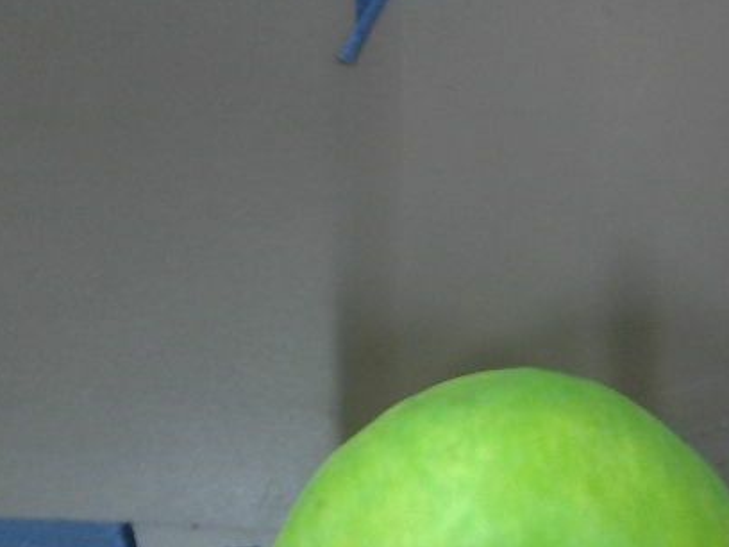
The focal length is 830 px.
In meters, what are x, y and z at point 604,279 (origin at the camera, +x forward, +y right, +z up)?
(0.160, 0.047, -0.001)

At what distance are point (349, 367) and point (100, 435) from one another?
0.06m

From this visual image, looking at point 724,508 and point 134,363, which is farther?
point 134,363

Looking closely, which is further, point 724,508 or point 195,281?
point 195,281

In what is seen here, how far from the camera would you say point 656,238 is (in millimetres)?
157

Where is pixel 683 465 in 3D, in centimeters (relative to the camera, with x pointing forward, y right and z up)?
(13.5, 5.3, -3.2)

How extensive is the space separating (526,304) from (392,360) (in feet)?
0.10

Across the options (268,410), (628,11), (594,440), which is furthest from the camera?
(268,410)

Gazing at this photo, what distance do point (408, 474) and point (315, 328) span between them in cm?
4.7

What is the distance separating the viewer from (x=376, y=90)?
0.17 metres

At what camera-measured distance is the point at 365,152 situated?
0.17m

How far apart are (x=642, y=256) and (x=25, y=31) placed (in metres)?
0.13

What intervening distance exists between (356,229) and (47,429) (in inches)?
3.14

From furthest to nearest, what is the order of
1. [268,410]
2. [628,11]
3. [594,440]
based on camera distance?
[268,410], [628,11], [594,440]

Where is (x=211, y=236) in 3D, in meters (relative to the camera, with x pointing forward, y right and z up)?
(0.175, -0.031, 0.008)

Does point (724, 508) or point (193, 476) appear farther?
point (193, 476)

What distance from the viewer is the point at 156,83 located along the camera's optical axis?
17.5 centimetres

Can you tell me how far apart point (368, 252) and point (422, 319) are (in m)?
0.02

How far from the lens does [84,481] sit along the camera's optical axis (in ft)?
0.60

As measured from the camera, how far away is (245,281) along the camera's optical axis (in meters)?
0.17

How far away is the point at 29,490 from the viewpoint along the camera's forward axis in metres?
0.19

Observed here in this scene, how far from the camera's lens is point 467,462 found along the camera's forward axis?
131 millimetres

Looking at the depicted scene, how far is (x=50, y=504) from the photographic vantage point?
186mm
